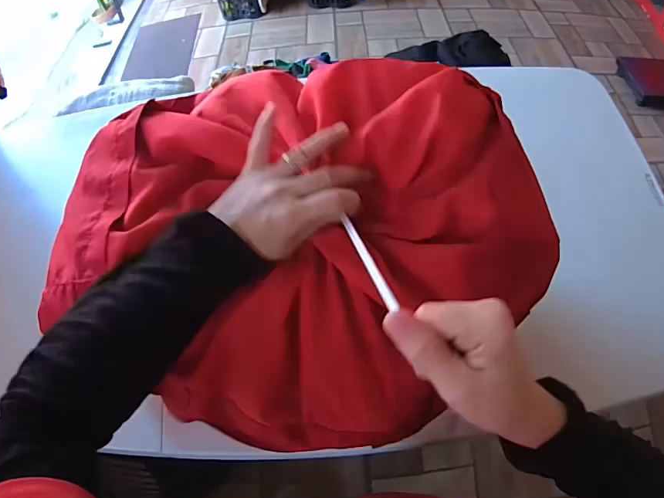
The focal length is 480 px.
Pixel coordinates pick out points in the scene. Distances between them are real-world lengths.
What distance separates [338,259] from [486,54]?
44.48 inches

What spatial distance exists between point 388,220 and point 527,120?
1.863 ft

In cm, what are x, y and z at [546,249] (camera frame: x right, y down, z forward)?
(18.6, 0.2, 38.3)

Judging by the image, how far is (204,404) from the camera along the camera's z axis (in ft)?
1.267

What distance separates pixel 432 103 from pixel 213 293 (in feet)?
0.744

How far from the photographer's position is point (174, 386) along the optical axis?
1.272ft

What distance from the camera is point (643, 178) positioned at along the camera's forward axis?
2.482 ft

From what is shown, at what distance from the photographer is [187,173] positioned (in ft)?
1.320

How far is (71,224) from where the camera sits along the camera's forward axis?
40.2cm

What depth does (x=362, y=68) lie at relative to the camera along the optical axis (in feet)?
1.276

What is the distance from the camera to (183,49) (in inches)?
94.20

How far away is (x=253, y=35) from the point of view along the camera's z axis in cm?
237.1

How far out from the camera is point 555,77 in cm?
89.4

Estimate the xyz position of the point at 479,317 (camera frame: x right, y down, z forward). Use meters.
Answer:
(0.075, 0.036, 0.235)

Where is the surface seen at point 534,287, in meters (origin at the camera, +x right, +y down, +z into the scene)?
(0.173, 0.034, 0.380)
